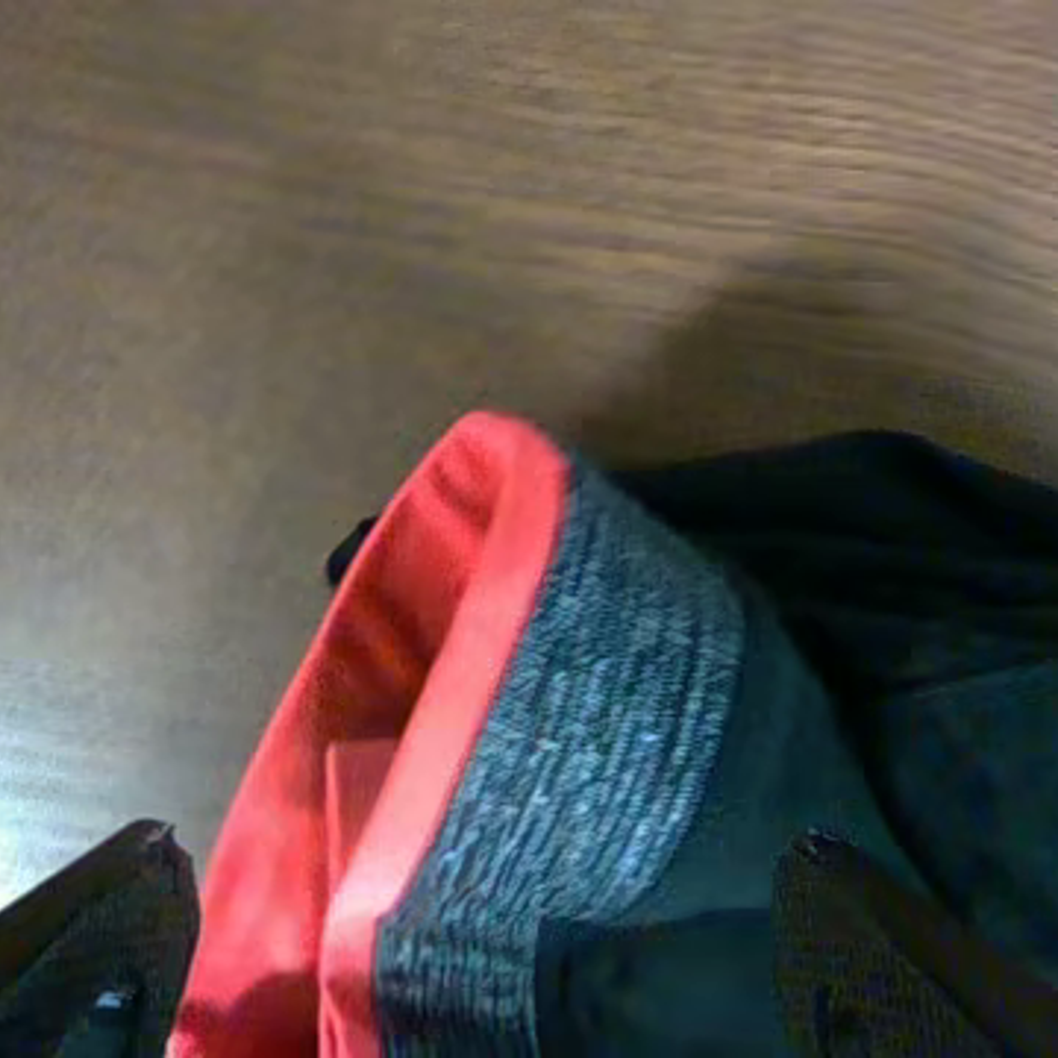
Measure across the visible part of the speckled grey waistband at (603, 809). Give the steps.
Actual span ≈ 3.3 cm
Edge pixels: (473, 754), (676, 840)
Apparent span = √((676 - 473)² + (840 - 754)²) = 220 px
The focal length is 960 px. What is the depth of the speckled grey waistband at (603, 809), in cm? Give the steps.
Depth = focal length · actual span / apparent span = 960 · 3.3 / 220 = 14.4 cm
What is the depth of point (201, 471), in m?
0.24
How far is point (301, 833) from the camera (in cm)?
20.1
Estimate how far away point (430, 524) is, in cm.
19.0
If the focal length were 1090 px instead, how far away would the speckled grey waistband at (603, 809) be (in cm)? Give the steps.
Depth = focal length · actual span / apparent span = 1090 · 3.3 / 220 = 16.4 cm
